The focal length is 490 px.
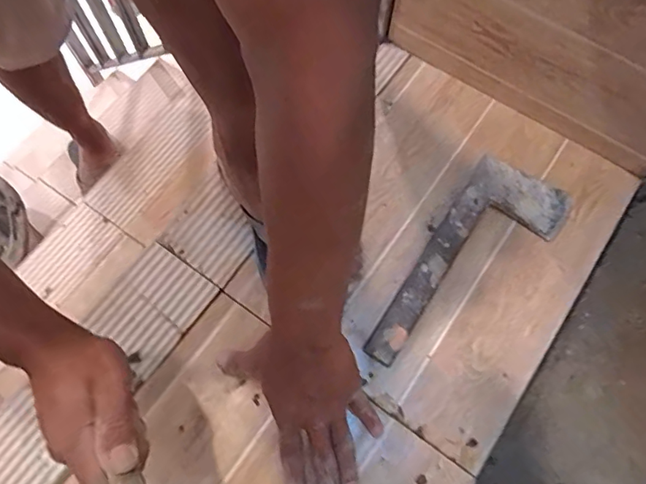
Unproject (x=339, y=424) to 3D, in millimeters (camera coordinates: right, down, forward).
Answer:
(16, 169, 456)

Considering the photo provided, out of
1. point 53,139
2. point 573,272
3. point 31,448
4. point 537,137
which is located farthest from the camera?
point 53,139

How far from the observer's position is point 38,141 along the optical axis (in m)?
2.061

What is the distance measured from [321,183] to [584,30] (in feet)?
1.176

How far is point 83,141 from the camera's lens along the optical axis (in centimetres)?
96.4

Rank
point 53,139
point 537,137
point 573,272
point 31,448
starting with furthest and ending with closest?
point 53,139, point 537,137, point 573,272, point 31,448

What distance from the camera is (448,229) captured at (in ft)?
1.817

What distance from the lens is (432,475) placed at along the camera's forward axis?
1.583ft

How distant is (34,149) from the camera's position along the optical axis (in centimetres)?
206.0

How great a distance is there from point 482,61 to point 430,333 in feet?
1.090

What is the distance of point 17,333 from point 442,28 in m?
0.538

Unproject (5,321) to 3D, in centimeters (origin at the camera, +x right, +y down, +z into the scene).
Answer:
(-22.9, 5.7, 35.4)

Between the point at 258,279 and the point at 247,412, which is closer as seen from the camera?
the point at 247,412

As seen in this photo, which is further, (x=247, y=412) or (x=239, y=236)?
(x=239, y=236)

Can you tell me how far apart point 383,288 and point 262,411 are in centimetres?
18.0

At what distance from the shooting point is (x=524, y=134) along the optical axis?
2.026ft

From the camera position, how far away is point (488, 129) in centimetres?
62.1

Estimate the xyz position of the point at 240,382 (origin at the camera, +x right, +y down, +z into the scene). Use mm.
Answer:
(-85, 145, 508)

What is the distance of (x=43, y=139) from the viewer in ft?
6.778

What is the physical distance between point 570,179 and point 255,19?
0.480 m

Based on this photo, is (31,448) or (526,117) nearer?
(31,448)

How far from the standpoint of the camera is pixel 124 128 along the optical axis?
113.6 centimetres

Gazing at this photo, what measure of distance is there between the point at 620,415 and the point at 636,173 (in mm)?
279
